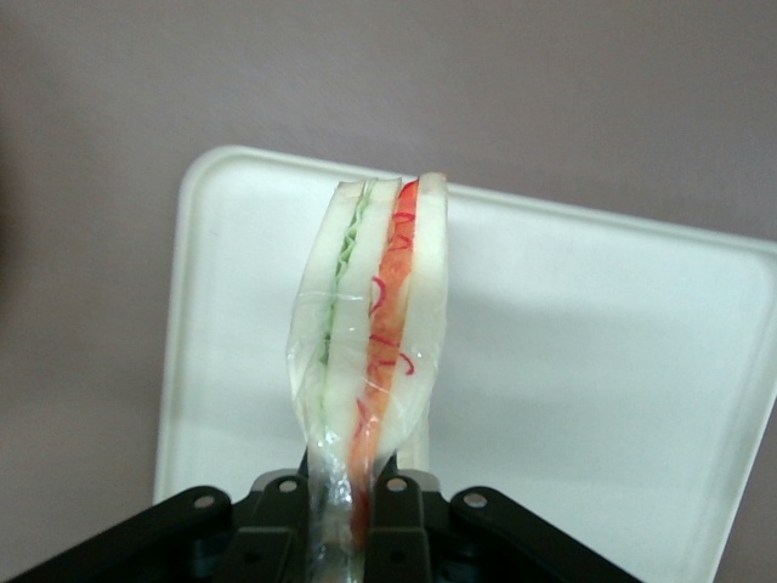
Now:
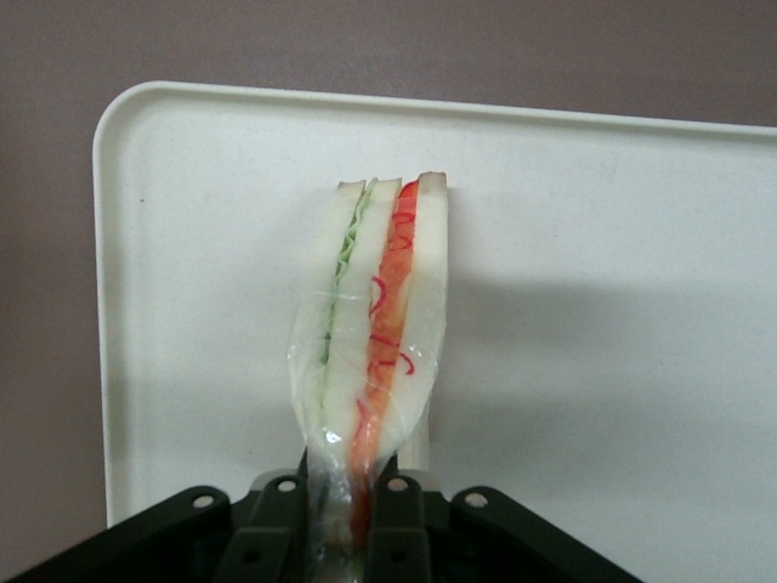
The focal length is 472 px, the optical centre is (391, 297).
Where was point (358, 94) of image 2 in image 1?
[391, 170]
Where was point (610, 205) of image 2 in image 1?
[565, 268]
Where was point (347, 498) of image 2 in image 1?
moved
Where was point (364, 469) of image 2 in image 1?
moved
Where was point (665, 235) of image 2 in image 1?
[603, 293]
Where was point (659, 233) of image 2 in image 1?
[599, 291]
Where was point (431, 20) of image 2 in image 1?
[449, 124]
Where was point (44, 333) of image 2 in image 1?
[118, 329]
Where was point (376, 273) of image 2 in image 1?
moved
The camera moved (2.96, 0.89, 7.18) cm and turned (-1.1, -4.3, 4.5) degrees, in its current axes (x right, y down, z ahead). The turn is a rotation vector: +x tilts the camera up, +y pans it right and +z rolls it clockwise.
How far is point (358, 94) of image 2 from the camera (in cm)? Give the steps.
Match in image 1: (391, 170)
Lens distortion: small
Without the rotation = (391, 170) rotated by (1.1, 4.3, -4.5) degrees = (416, 159)
Shift in y = 159 - 94 = 65 px
Pixels from centre = 159 - 297 = -138 px
Depth = (focal length * move down - pixels from centre * move ahead) / shift = (472 * 0.89 - (-138) * 7.18) / 65 = (420.08 - (-990.84)) / 65 = 1410.92 / 65 = 21.7 cm
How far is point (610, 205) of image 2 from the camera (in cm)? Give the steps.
Match in image 1: (565, 268)
Lens distortion: small
Without the rotation = (565, 268) rotated by (1.1, 4.3, -4.5) degrees = (603, 242)
Shift in y = 242 - 205 = 37 px
Pixels from centre = 242 - 297 = -55 px
Depth = (focal length * move down - pixels from centre * move ahead) / shift = (472 * 0.89 - (-55) * 7.18) / 37 = (420.08 - (-394.9)) / 37 = 814.98 / 37 = 22.0 cm
